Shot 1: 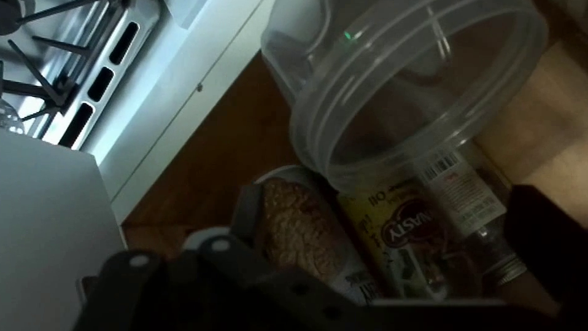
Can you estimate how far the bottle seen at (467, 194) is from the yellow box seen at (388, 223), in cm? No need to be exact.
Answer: roughly 7 centimetres
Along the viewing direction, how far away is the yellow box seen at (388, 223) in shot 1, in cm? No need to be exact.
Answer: roughly 32 centimetres
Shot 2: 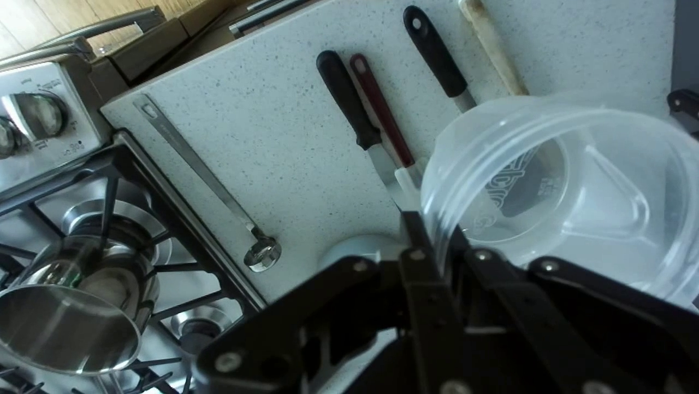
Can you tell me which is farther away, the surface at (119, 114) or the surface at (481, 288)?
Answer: the surface at (119, 114)
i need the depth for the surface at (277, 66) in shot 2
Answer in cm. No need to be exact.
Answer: roughly 47 centimetres
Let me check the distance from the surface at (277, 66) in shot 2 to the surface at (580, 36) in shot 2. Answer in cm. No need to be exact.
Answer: roughly 36 centimetres
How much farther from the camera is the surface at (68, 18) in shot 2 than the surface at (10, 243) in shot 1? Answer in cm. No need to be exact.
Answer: 102 centimetres
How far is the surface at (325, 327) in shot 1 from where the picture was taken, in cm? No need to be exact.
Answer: roughly 8 centimetres
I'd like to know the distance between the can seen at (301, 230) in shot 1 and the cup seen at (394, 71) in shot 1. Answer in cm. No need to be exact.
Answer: roughly 16 centimetres
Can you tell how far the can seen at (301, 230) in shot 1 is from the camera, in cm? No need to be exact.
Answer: roughly 31 centimetres
